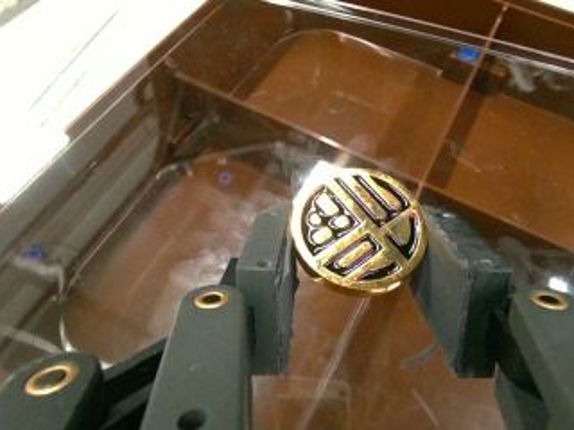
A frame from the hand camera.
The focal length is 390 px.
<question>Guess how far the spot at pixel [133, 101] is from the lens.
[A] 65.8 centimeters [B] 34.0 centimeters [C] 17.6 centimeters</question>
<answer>C</answer>
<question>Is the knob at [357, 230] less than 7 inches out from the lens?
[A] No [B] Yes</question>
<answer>B</answer>
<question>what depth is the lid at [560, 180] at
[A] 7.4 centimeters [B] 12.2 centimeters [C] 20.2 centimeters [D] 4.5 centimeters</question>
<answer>C</answer>
